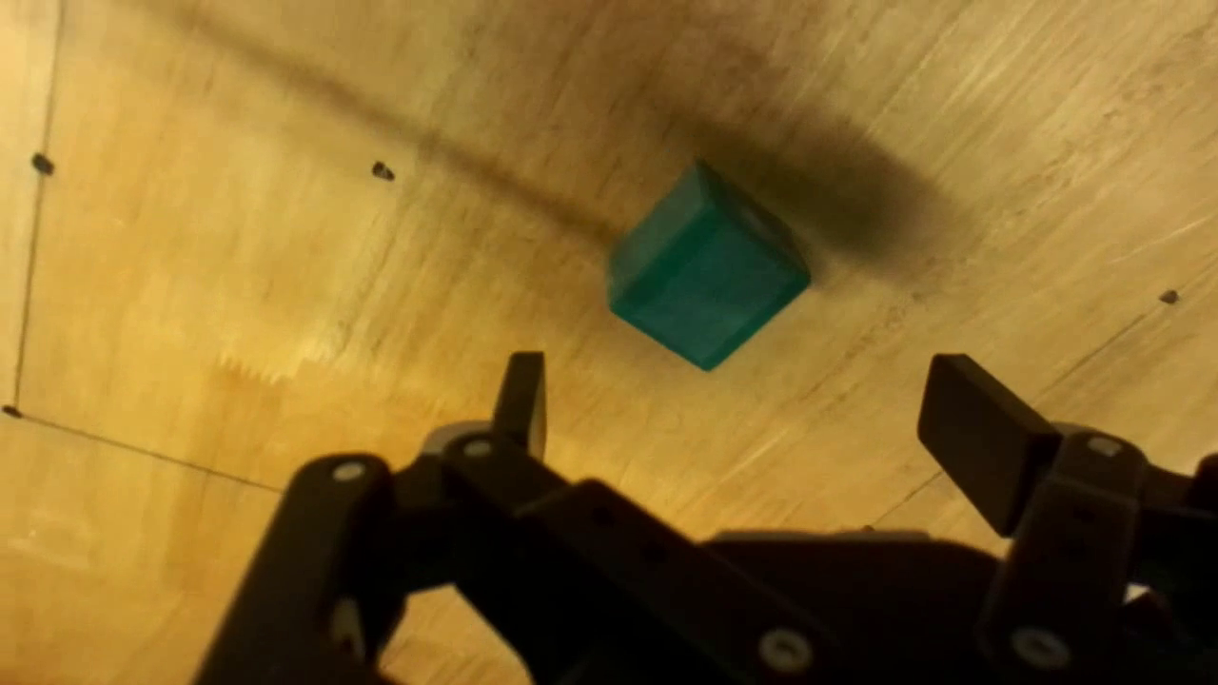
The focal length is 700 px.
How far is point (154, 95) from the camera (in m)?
0.176
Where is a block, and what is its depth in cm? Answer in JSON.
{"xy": [710, 275], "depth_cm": 16.9}
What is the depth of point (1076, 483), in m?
0.099
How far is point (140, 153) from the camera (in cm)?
18.4
